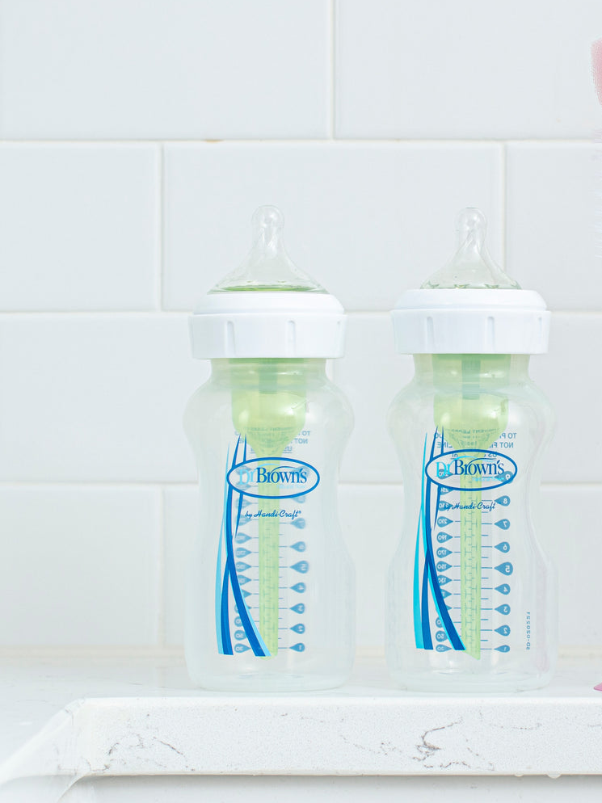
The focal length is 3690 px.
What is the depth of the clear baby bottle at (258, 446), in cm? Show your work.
Opposite edges: (270, 205), (267, 690)
Real size ≈ 18.7 cm
Size in the image = sqrt((270 - 267)^2 + (690 - 205)^2) = 485 px
Distance from the camera = focal length * real size / size in the image = 3690 * 18.7 / 485 = 142.3 cm
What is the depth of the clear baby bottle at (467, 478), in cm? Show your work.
Opposite edges: (470, 208), (467, 690)
Real size ≈ 18.5 cm
Size in the image = sqrt((470 - 467)^2 + (690 - 208)^2) = 482 px
Distance from the camera = focal length * real size / size in the image = 3690 * 18.5 / 482 = 141.6 cm
